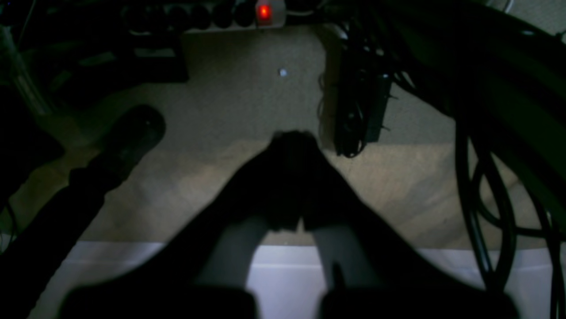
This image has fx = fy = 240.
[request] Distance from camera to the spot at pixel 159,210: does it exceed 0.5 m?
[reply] yes
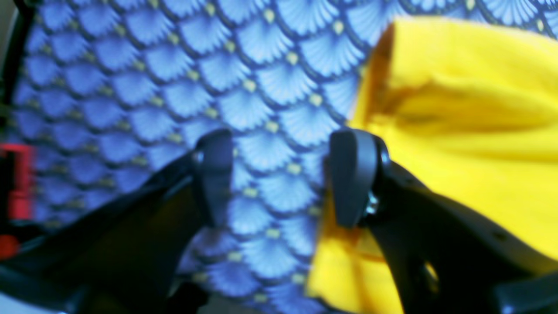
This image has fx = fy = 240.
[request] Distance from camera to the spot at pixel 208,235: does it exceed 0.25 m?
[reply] no
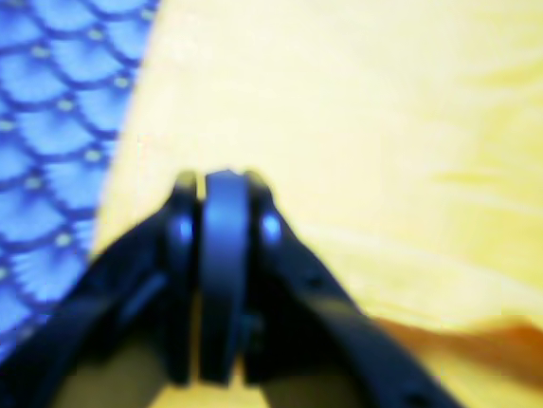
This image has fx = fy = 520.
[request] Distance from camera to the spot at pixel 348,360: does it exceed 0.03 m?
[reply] yes
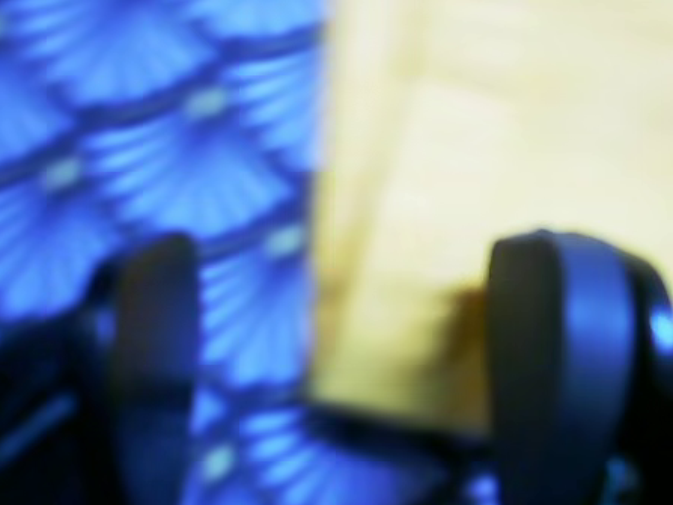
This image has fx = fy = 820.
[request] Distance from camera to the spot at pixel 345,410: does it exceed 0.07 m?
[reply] yes
